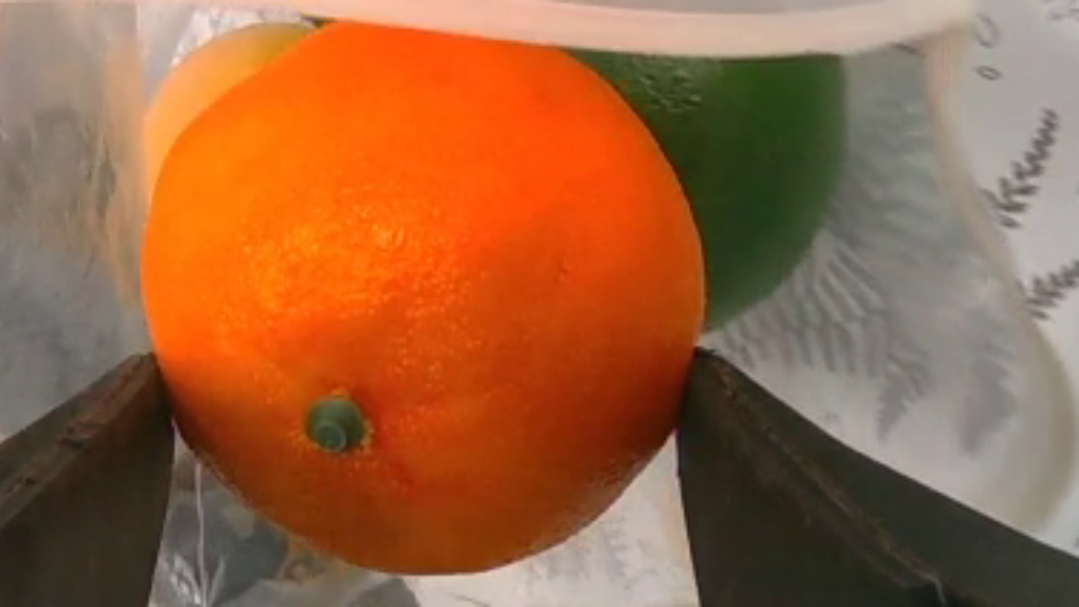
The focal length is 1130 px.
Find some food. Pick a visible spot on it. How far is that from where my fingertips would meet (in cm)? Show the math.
Where the fingertips would meet: pixel (428, 381), depth ~ 14.9 cm
Food: pixel (422, 273), depth ~ 11.9 cm
Forward = object depth - fingertip depth = 11.9 - 14.9 = -3.0 cm
Right of the fingertips ~ 0.0 cm
Down from the fingertips ~ -1.5 cm
Distance = sqrt(forward**2 + right**2 + down**2) = sqrt((-3.0)**2 + 0.0**2 + (-1.5)**2) = 3.4 cm
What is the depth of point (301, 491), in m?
0.128
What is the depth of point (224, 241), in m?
0.124
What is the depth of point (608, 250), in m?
0.124
